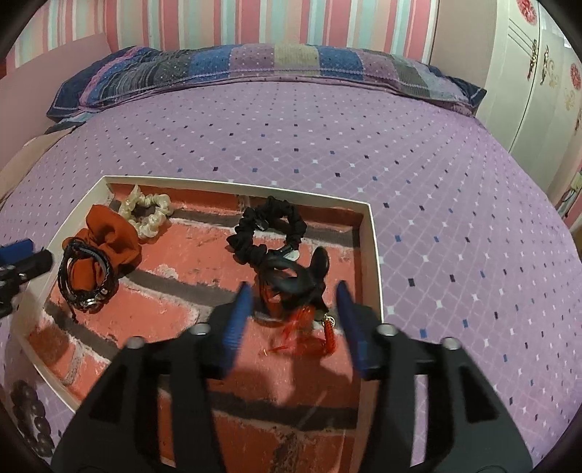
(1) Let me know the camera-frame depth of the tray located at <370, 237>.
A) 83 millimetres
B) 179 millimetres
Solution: B
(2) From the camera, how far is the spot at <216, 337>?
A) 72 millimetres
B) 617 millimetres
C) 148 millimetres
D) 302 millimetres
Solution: A
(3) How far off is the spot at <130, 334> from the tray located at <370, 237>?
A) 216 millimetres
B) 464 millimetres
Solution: A
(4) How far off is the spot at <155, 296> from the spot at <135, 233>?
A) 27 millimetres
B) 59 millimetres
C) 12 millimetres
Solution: B
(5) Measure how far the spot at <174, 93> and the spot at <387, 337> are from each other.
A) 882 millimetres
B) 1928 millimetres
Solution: A
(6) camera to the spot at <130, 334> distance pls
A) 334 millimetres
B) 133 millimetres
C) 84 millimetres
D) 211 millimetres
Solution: B
